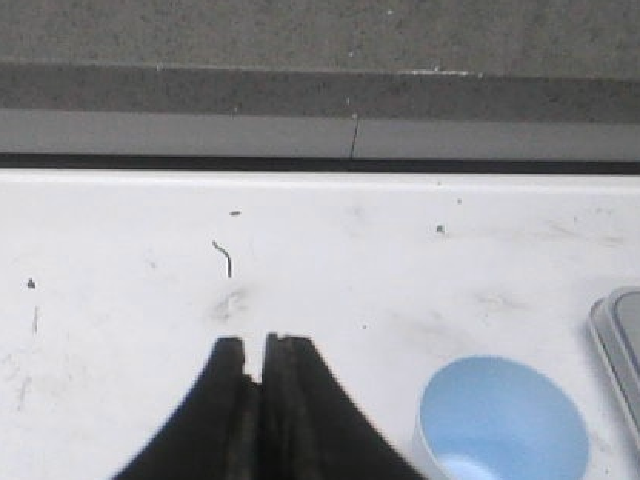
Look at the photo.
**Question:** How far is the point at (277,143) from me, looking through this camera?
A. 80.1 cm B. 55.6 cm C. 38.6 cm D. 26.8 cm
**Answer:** B

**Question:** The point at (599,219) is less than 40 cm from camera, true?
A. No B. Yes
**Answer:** A

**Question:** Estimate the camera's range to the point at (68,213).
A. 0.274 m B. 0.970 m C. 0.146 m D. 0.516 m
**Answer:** D

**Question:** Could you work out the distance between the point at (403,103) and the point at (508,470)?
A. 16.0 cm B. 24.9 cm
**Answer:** B

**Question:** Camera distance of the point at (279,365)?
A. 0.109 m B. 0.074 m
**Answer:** A

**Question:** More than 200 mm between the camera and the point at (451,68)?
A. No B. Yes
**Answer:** B

